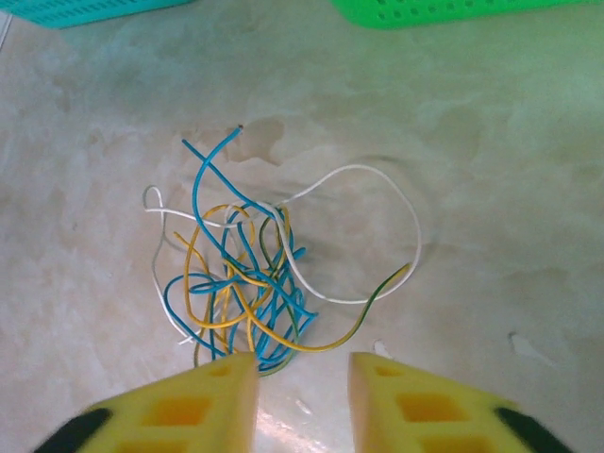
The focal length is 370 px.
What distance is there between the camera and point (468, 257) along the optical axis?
0.15 metres

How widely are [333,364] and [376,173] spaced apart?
0.287ft

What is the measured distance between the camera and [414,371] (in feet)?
0.26

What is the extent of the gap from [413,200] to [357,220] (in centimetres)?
2.6

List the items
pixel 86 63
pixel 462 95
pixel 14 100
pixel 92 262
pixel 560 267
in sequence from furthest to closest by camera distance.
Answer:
pixel 14 100
pixel 86 63
pixel 92 262
pixel 462 95
pixel 560 267

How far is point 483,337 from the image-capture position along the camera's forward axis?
13.8 cm

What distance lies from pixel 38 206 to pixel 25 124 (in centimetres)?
9.2

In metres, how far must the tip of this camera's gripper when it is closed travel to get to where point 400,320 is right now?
0.07

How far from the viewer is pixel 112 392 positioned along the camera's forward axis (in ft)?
0.70

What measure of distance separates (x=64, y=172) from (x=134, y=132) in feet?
0.25

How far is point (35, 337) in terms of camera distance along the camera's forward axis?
0.26 m

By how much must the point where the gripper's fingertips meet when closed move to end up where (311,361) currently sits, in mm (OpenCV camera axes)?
(4, 23, 72)

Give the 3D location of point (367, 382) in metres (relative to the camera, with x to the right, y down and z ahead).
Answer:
(0.013, 0.030, 0.073)

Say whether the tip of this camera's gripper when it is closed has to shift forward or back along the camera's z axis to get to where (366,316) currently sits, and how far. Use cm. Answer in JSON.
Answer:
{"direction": "forward", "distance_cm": 6.5}

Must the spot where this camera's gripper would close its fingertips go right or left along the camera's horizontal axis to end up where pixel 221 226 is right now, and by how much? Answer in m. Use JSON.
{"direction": "left", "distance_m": 0.045}

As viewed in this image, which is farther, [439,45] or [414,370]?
[439,45]

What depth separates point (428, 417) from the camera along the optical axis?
72 mm

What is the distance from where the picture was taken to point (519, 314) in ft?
0.44

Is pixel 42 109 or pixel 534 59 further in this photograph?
pixel 42 109

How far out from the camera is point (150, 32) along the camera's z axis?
272 millimetres

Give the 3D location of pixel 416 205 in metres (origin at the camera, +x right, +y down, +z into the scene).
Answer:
(0.049, -0.011, 0.159)

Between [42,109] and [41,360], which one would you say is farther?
[42,109]

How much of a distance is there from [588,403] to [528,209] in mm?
68

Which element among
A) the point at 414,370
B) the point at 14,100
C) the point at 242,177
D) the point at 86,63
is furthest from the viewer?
the point at 14,100

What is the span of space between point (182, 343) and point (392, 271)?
0.12 metres

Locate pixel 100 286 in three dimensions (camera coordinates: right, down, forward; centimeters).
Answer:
(-13.0, 3.6, 23.8)

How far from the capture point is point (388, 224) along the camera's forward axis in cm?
16.3
